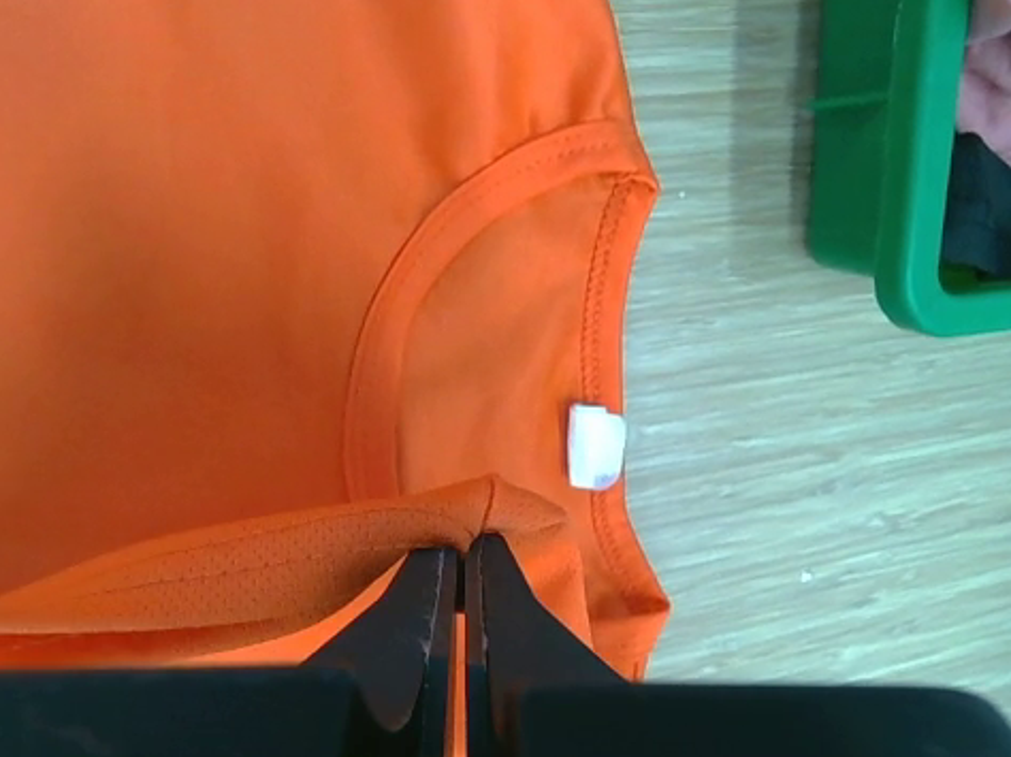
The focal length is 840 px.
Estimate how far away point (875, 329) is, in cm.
29.1
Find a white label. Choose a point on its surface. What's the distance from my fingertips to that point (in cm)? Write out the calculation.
Where the fingertips would meet: pixel (461, 548), depth ≈ 14.9 cm
White label: pixel (594, 448), depth ≈ 26.4 cm
Ahead = object depth - fingertip depth = 26.4 - 14.9 = 11.5 cm
Right of the fingertips ≈ 4.0 cm
Down from the fingertips ≈ -1.7 cm
Straight-line distance = √(ahead² + right² + down²) = √(11.5² + 4.0² + (-1.7)²) = 12.3 cm
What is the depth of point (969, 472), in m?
0.32
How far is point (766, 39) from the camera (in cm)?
25.1
